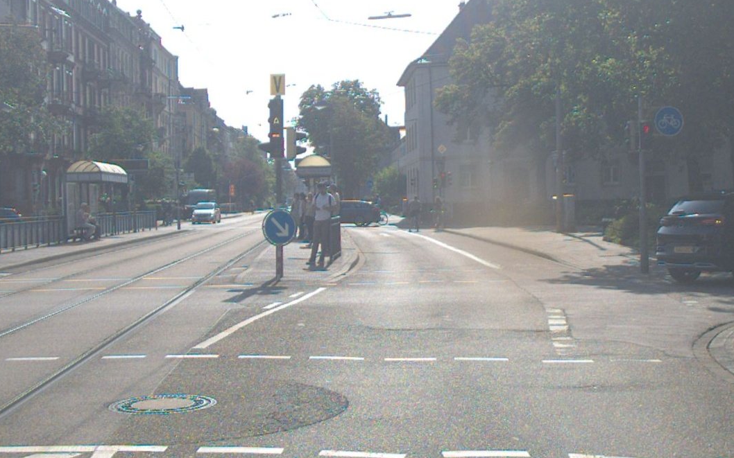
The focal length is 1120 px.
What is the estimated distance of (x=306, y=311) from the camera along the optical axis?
15.2 metres

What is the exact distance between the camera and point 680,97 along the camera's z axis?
2883cm

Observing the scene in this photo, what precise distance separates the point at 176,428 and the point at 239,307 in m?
8.46

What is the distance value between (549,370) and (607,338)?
2.48m

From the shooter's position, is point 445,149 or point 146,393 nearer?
point 146,393

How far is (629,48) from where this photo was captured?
2735 centimetres

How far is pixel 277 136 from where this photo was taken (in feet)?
70.4

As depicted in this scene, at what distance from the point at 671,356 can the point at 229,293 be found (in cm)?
902

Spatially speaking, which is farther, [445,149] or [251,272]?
[445,149]

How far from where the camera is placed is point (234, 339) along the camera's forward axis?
39.4 feet

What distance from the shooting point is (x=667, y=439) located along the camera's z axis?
712 cm

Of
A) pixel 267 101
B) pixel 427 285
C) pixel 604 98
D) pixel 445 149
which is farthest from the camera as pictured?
pixel 445 149

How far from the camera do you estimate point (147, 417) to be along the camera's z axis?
25.2ft

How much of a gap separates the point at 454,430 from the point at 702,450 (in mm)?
1554

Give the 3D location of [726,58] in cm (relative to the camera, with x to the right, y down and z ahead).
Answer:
(914, -415, 2835)

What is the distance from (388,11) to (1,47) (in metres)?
19.5

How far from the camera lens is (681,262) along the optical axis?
1894 centimetres

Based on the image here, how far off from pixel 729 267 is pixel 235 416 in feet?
42.0

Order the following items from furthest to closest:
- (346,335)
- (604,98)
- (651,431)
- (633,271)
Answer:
(604,98) → (633,271) → (346,335) → (651,431)

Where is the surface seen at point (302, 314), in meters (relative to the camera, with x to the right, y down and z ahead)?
(-0.86, 1.07, 14.80)

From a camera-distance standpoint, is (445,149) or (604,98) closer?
(604,98)

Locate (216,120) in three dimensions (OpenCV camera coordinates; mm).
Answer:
(-2832, -1961, 21063)

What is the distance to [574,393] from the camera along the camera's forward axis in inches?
348
